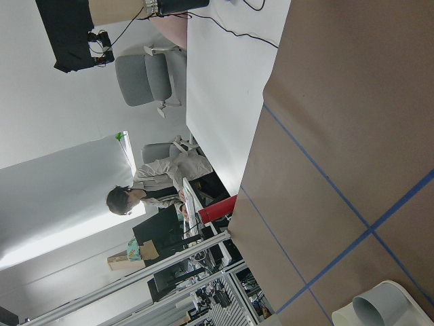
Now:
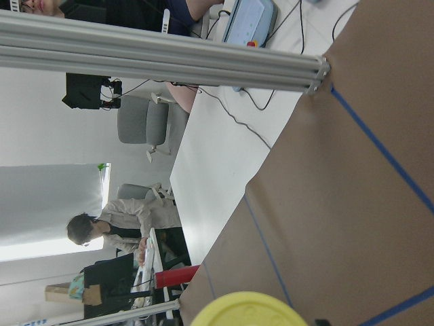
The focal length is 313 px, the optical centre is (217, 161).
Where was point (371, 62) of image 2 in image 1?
out of view
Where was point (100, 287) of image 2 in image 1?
[153, 242]
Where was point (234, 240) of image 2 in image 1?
[265, 152]
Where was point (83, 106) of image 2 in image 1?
[77, 68]
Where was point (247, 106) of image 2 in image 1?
[243, 14]
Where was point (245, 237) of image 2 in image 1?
[275, 145]
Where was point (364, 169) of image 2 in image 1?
[389, 13]
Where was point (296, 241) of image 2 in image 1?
[329, 126]
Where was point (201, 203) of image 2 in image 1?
[224, 134]
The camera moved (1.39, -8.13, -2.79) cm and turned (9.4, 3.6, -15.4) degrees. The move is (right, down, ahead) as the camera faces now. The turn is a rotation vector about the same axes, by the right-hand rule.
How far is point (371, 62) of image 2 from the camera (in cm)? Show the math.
In image 1: out of view, so can't triangulate
Depth ≈ 50.7 cm
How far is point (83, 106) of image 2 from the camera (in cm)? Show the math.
In image 1: (77, 68)
Lens distortion: small
Corrected for the turn = (77, 68) rotated by (-9.4, -3.6, 15.4) degrees = (83, 84)
Shift in y = 84 - 106 = -22 px
Pixels from centre = 84 - 161 = -77 px
Depth = (focal length · move down - pixels from centre · move ahead) / shift = (313 · (-8.13) - (-77) · (-2.79)) / (-22) = (-2544.69 - 214.83) / (-22) = -2759.52 / (-22) = 125.4 cm
